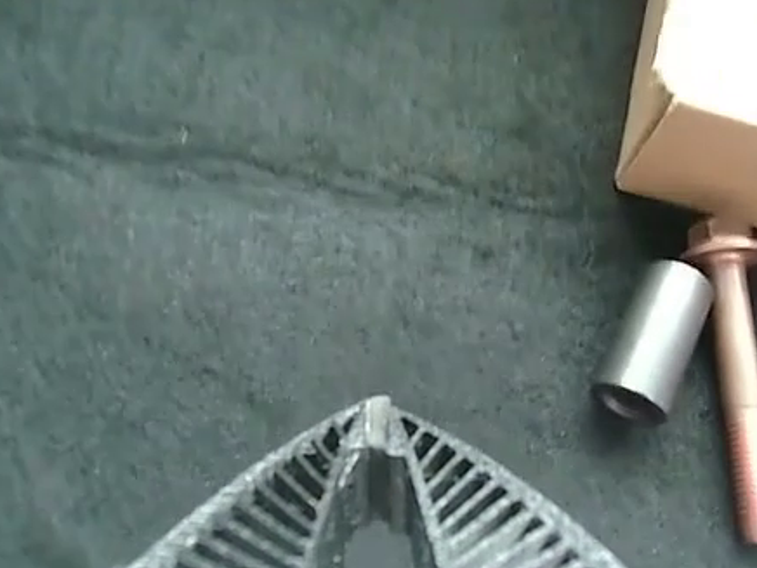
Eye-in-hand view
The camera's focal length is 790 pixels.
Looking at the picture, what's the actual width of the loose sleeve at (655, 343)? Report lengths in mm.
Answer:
17 mm
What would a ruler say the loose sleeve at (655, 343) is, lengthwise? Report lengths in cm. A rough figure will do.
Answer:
4 cm
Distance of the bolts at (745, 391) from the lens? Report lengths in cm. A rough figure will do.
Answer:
18 cm
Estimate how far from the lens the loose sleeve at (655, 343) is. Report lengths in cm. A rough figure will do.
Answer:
18 cm
